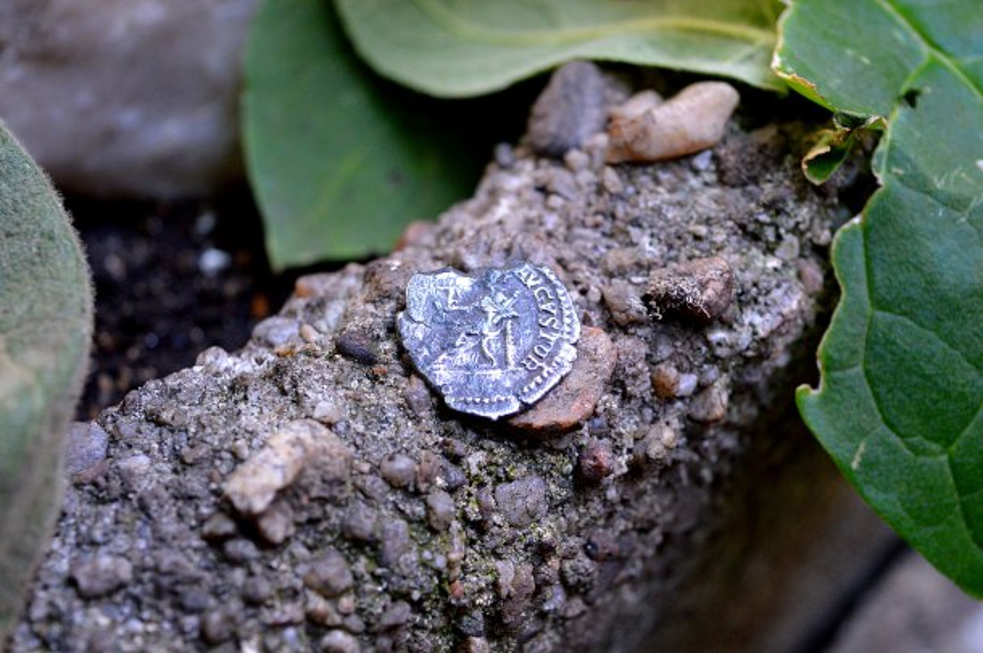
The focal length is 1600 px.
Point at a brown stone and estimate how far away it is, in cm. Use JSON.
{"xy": [574, 387], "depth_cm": 15.6}
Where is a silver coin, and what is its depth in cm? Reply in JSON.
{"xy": [490, 336], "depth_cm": 15.6}
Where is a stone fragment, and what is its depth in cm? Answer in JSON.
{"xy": [671, 123], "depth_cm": 17.3}
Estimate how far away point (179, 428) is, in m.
0.153
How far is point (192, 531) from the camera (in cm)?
14.5
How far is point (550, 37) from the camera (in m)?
0.190
